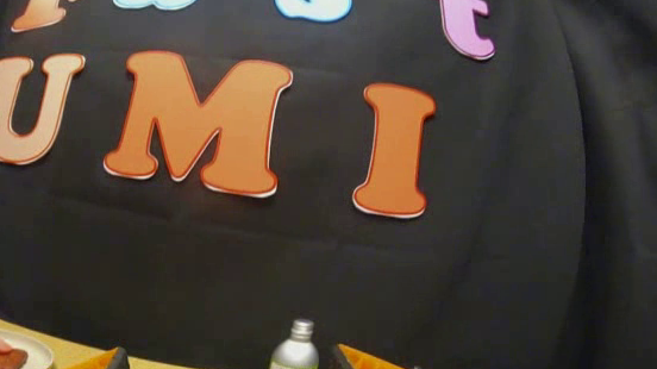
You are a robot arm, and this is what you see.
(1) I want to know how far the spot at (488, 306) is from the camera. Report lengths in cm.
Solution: I'd estimate 78.6 cm.
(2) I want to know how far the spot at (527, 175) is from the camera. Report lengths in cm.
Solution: I'd estimate 83.1 cm.
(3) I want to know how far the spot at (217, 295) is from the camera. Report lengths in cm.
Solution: I'd estimate 70.4 cm.
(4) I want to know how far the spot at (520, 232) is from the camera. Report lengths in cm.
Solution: I'd estimate 81.3 cm.
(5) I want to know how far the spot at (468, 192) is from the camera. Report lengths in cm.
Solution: I'd estimate 80.2 cm.
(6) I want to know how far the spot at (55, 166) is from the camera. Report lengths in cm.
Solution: I'd estimate 70.1 cm.
